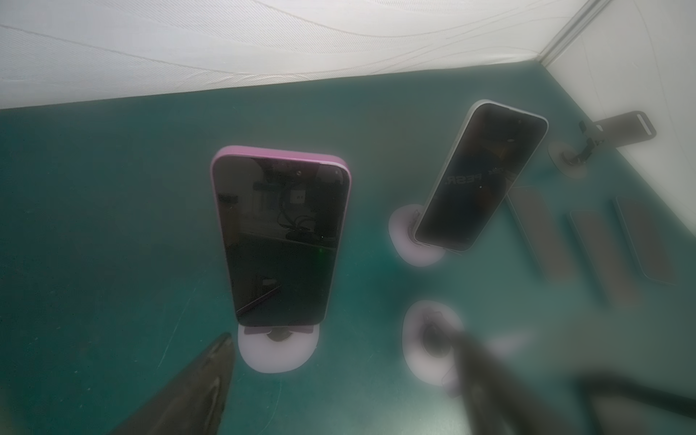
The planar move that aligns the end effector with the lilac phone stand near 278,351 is 7cm left and 14cm down.
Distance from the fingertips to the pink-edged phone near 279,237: 7cm.
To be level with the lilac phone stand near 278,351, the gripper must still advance 10cm.
